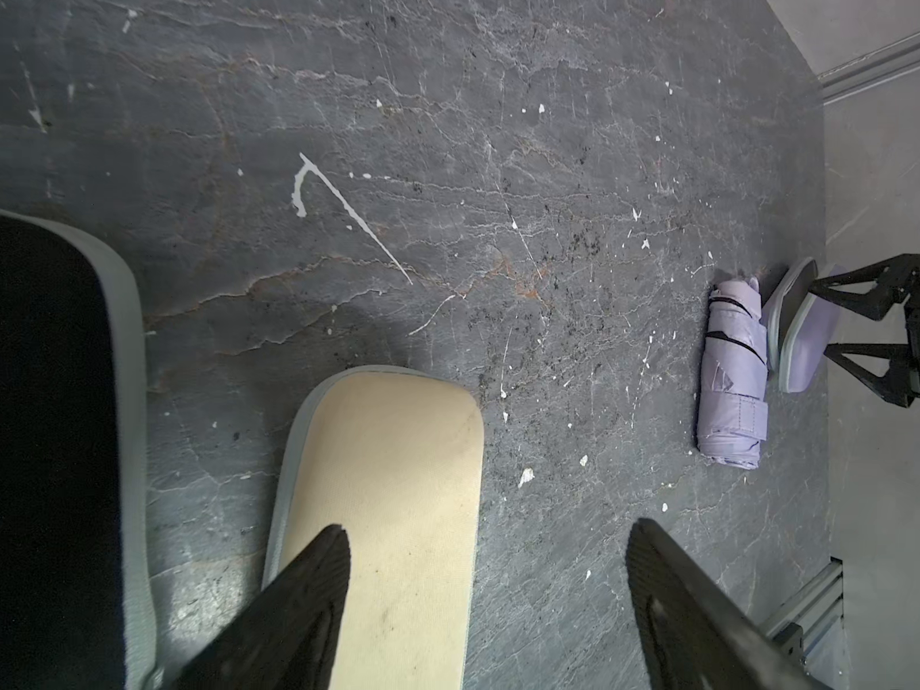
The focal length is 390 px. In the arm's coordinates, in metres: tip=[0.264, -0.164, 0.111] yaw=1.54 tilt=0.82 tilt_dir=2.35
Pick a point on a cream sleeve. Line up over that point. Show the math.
Cream sleeve: at (393, 454)
Where the gripper would land: (401, 494)
Gap right in the image: about -0.003 m
Gap up in the image: about 0.013 m
Image right, in the arm's axes = (cos(yaw), sin(yaw)) = (cos(1.54), sin(1.54)) = (0.031, 1.000)
Image up, in the arm's axes = (-sin(yaw), cos(yaw)) = (-1.000, 0.031)
Move = gap right * image right + gap up * image up = -0.003 * (0.031, 1.000) + 0.013 * (-1.000, 0.031) = (-0.013, -0.003) m
New position = tip + move = (0.264, -0.164) + (-0.013, -0.003) = (0.251, -0.167) m
Length of the move = sqrt((-0.013)^2 + (-0.003)^2) = 0.013 m
Lined up to begin with (within 0.02 m)? 0.013 < 0.02, so yes
